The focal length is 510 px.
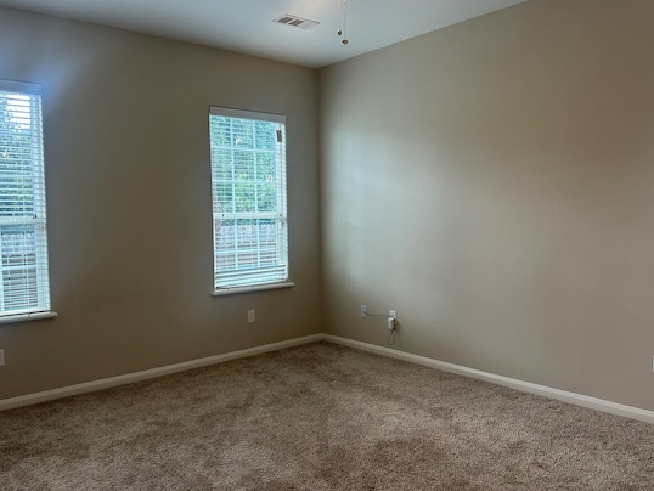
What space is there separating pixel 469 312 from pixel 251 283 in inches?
77.3

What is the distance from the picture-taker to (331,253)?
510 cm

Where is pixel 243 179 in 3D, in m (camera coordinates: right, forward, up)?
(-0.76, 4.60, 0.60)

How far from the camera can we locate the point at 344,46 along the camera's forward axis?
4400mm

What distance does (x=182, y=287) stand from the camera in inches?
167

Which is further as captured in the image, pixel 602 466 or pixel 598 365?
pixel 598 365

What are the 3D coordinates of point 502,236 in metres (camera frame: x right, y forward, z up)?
(1.28, 3.72, 0.07)

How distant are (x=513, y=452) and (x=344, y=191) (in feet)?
9.35

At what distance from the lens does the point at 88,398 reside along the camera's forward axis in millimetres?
3613

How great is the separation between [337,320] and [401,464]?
2.53 m

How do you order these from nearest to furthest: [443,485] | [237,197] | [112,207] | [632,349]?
[443,485] < [632,349] < [112,207] < [237,197]

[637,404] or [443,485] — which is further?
[637,404]

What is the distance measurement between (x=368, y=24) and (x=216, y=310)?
2.67 m

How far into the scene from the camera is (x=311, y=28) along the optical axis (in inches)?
154

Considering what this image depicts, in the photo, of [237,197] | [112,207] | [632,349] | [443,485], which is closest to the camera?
[443,485]

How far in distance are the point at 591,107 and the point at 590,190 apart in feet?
1.71

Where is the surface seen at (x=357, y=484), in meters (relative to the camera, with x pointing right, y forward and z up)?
(0.15, 2.41, -1.13)

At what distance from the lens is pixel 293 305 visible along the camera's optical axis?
5.00 m

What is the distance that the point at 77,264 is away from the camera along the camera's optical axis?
3.67 m

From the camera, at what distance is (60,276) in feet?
11.8

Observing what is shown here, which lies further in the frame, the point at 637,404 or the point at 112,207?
the point at 112,207

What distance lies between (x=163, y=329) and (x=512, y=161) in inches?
119

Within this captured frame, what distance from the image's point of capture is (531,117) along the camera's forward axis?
11.5ft
